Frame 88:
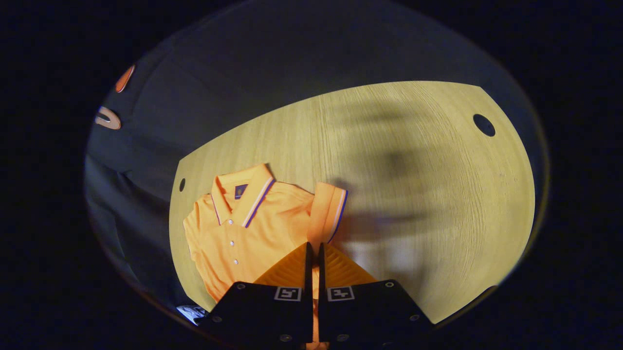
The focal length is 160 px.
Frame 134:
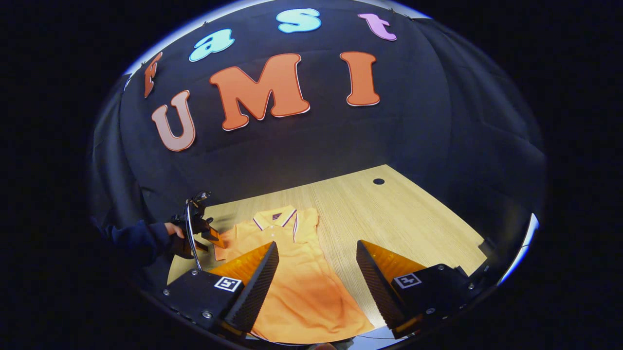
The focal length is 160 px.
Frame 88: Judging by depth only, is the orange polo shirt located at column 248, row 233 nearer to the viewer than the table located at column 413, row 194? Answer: No
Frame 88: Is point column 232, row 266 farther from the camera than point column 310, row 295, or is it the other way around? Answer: Point column 232, row 266
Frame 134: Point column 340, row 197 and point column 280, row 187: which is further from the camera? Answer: Point column 280, row 187
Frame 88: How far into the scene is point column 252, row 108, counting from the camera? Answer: Around 295 millimetres
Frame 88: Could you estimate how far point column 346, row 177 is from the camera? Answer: Around 205 millimetres
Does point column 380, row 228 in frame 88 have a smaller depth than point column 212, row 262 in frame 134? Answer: Yes
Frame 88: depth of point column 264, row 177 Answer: Around 244 millimetres
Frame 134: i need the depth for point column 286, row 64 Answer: Around 416 millimetres
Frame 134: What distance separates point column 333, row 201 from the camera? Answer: Around 600 millimetres
